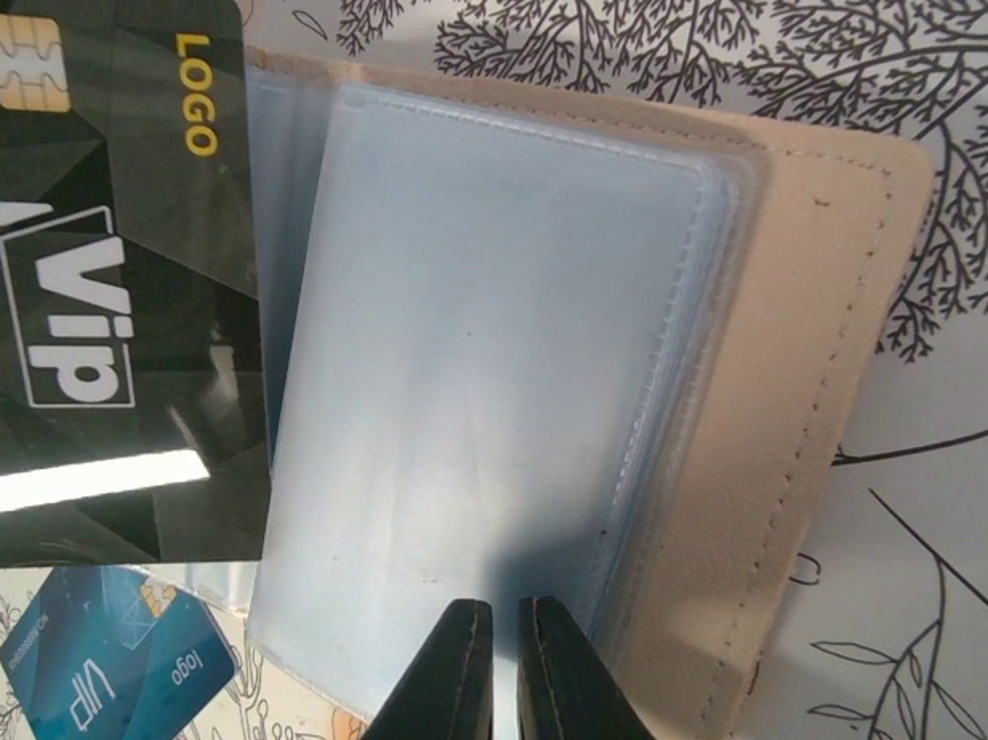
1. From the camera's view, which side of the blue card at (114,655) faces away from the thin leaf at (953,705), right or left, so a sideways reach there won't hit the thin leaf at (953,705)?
left
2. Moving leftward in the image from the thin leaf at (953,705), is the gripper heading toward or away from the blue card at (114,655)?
toward
